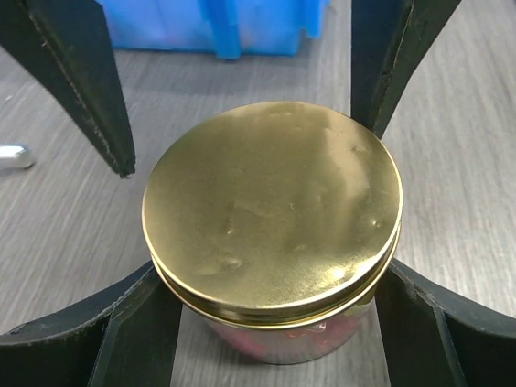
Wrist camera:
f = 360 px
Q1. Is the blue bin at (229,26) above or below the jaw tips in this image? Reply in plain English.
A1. In the image, the blue bin at (229,26) is above the jaw tips.

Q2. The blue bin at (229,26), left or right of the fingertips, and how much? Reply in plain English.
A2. Measured sideways from the fingers, the position of the blue bin is 35 mm left.

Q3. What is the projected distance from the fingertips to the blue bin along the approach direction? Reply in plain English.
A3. Along where the gripper points, the separation between its tips and the blue bin is 166 mm.

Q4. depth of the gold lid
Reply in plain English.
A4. The gold lid appears at a camera distance of 107 mm.

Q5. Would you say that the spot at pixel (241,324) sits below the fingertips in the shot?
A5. Yes.

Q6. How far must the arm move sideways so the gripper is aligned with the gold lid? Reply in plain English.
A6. Measured sideways from the fingers, the position of the gold lid is 2 mm left.

